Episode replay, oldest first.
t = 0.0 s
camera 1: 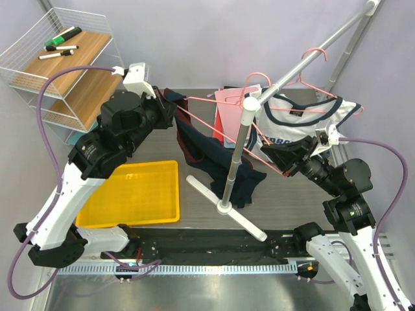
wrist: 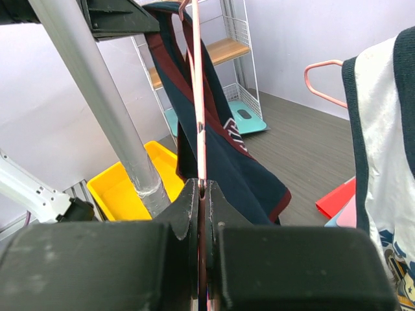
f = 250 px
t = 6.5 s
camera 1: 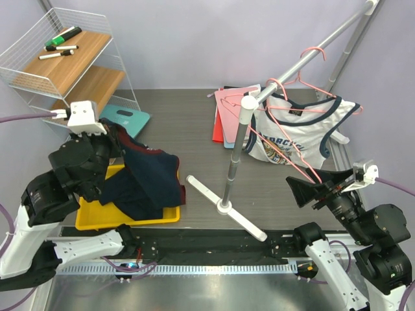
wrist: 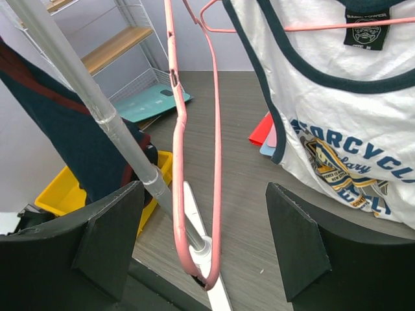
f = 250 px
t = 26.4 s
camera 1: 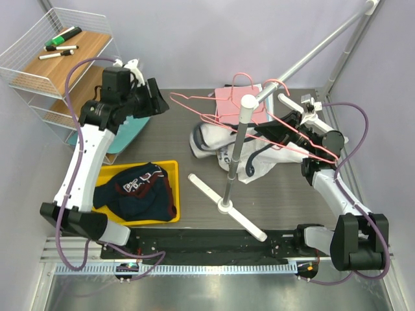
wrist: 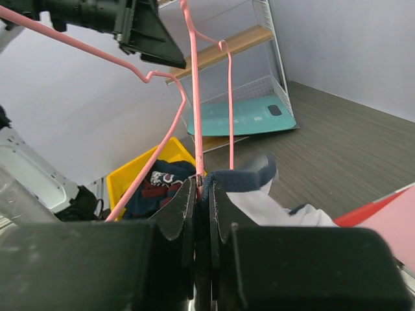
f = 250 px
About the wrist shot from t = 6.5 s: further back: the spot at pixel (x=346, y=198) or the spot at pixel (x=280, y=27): The spot at pixel (x=346, y=198).
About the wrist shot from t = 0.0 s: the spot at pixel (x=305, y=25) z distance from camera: 0.720m.
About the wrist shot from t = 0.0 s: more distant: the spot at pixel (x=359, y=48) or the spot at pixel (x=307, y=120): The spot at pixel (x=307, y=120).
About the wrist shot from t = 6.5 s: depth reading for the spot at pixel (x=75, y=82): 0.222m.
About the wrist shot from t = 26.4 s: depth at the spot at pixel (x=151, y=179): 0.628m.
